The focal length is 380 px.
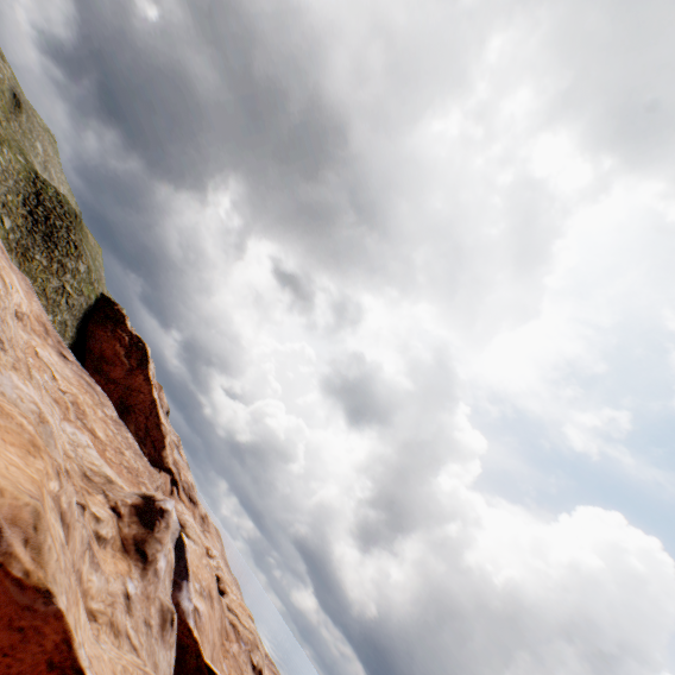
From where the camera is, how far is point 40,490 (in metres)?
10.1

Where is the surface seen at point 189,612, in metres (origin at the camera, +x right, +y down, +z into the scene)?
(-10.28, 19.12, 26.29)

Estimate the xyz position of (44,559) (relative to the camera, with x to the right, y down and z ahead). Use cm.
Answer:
(-637, 484, 841)

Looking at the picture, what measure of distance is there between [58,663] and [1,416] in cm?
690

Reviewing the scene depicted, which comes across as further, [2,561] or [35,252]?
[35,252]

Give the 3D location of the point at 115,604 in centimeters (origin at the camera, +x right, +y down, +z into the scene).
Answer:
(-969, 1168, 1671)

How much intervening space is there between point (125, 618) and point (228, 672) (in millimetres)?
20349

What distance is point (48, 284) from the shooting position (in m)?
42.3

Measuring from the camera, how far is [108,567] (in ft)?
59.5

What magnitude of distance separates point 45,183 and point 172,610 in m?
52.9

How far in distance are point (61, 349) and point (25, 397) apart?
21407 millimetres

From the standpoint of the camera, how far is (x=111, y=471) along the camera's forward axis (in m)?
26.9

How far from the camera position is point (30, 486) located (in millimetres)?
9655

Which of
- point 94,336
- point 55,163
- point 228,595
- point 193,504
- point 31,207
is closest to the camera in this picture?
point 228,595

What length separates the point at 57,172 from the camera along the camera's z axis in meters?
75.8

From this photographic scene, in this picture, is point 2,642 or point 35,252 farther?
point 35,252

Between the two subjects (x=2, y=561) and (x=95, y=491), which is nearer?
(x=2, y=561)

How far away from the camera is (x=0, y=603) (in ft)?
24.3

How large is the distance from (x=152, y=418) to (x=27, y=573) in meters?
47.0

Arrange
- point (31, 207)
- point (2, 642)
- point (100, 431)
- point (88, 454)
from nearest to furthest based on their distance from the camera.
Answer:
point (2, 642)
point (88, 454)
point (100, 431)
point (31, 207)

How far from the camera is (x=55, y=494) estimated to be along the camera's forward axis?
12.0 m

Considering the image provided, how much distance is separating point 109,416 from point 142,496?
43.2 ft

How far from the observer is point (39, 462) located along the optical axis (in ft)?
38.1
